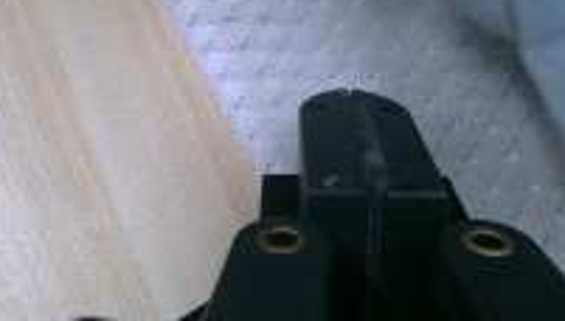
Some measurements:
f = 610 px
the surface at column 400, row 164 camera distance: 7.9 cm
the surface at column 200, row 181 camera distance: 11.3 cm
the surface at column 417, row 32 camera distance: 11.2 cm
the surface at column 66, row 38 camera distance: 12.2 cm
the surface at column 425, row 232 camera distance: 7.4 cm
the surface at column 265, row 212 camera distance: 8.2 cm
